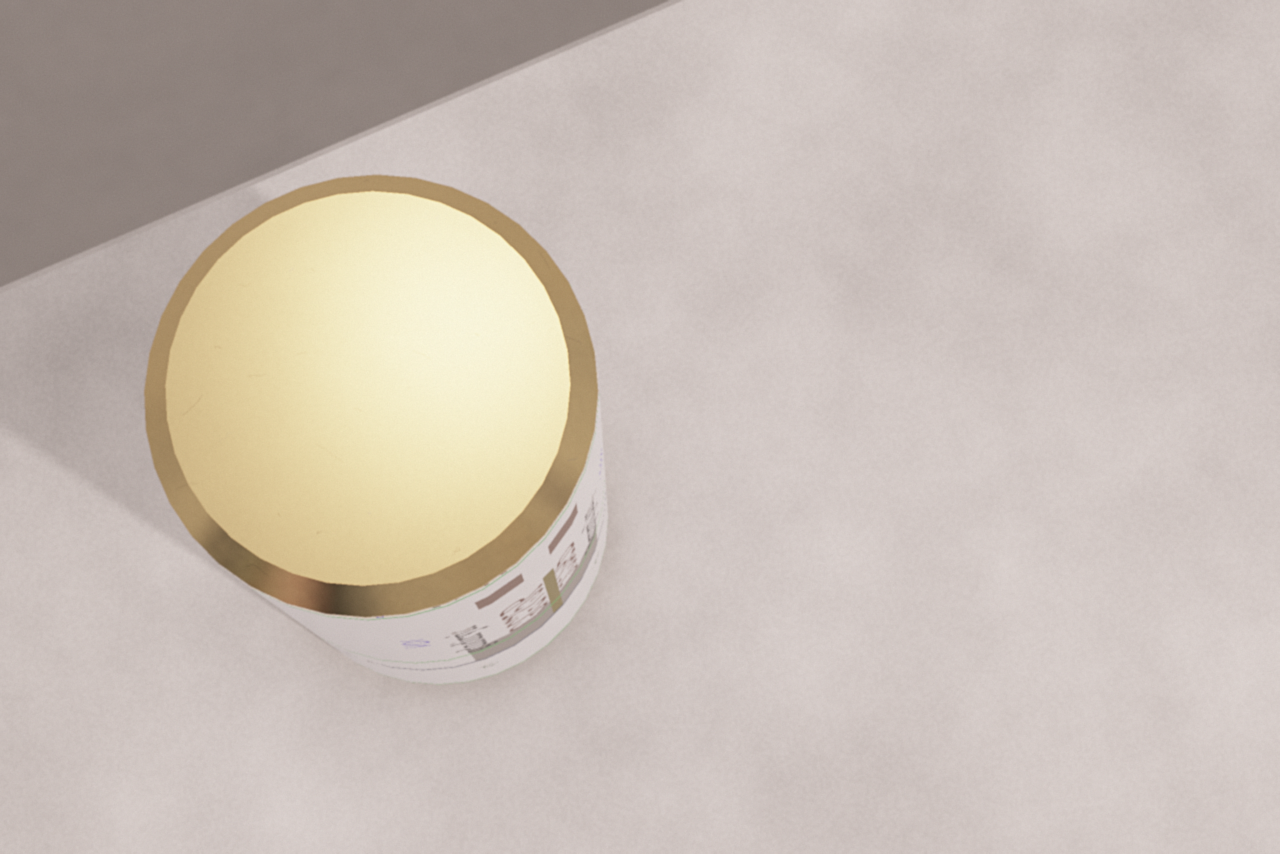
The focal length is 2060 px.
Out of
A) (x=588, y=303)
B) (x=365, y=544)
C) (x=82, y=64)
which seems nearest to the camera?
(x=365, y=544)

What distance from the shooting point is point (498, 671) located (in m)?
0.40

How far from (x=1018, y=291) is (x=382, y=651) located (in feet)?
0.53

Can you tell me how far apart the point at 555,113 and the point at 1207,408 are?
0.485 feet

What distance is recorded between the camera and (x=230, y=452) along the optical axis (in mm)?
294

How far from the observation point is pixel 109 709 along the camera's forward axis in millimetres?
407

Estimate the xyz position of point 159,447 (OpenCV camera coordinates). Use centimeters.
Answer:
(-6.9, 0.3, 29.6)

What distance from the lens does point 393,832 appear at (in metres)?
0.40

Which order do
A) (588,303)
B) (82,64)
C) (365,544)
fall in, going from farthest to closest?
(82,64) → (588,303) → (365,544)

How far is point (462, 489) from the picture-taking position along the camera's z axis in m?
0.29

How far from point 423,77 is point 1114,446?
535mm

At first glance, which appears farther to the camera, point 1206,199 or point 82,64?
point 82,64

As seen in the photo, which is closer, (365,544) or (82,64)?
(365,544)

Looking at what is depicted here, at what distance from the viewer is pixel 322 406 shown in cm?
29.5

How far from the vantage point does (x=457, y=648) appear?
348 mm

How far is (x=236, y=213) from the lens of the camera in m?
0.43

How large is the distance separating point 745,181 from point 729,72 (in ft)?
0.08

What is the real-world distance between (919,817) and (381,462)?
160 millimetres

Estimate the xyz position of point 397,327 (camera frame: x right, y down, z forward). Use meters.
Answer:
(-0.035, -0.014, 0.298)

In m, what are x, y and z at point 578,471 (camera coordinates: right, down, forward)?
(-0.009, 0.006, 0.297)

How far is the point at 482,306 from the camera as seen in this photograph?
0.979 feet

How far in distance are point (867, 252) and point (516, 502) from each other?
157 mm
